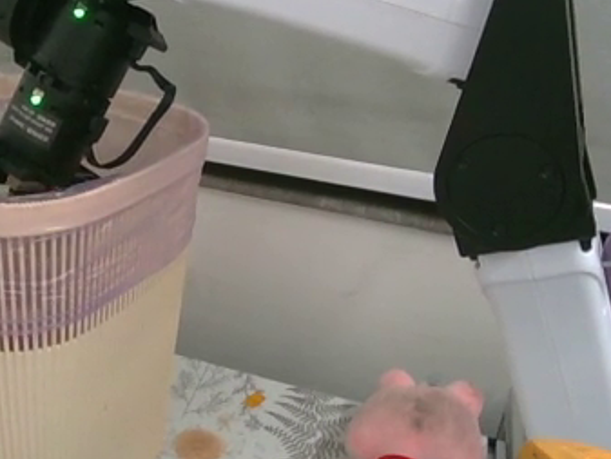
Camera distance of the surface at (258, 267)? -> about 858 millimeters
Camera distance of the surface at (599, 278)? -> about 360 millimeters
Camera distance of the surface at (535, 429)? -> about 391 millimeters
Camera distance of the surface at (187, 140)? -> about 551 millimeters
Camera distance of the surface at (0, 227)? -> about 370 millimeters
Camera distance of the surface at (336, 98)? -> about 739 millimeters
